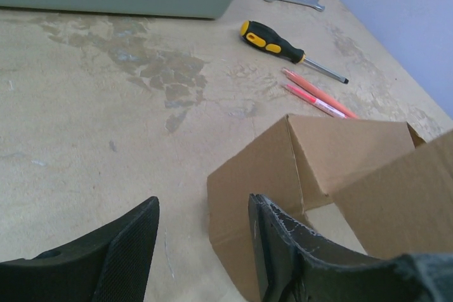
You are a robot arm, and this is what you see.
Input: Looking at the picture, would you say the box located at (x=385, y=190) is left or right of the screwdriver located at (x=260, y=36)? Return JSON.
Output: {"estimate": "right"}
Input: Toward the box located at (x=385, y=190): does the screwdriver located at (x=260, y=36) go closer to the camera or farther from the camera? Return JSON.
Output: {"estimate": "closer"}
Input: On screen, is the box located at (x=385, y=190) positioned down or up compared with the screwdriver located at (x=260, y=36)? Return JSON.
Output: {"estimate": "down"}
